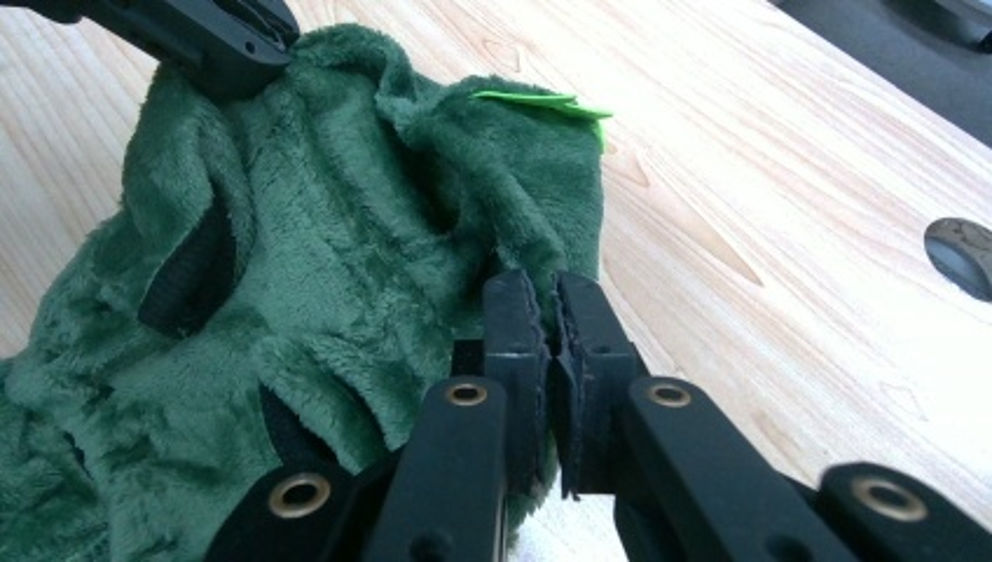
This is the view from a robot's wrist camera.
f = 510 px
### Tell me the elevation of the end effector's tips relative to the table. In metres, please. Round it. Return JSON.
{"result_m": 0.10}

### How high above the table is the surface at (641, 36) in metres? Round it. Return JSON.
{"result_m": 0.00}

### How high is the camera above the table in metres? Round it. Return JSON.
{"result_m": 0.20}

